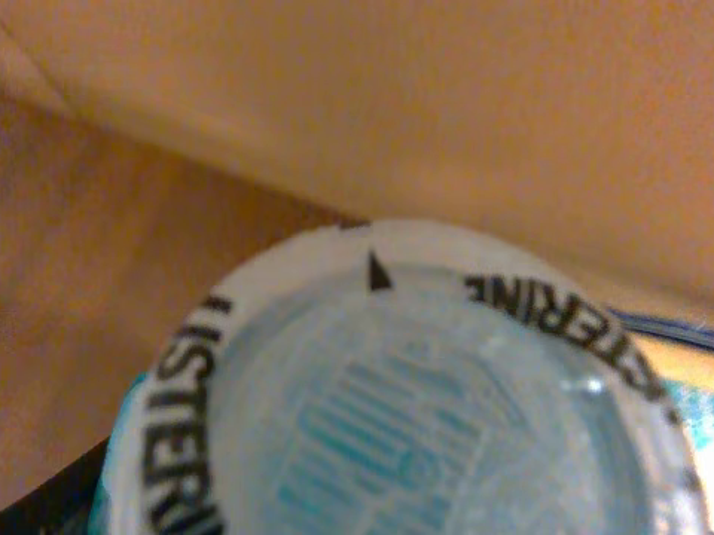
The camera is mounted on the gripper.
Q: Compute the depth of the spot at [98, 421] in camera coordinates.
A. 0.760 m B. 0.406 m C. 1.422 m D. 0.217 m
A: D
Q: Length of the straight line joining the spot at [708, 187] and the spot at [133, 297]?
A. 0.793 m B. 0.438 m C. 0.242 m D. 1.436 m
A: C
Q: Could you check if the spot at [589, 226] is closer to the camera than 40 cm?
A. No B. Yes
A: B
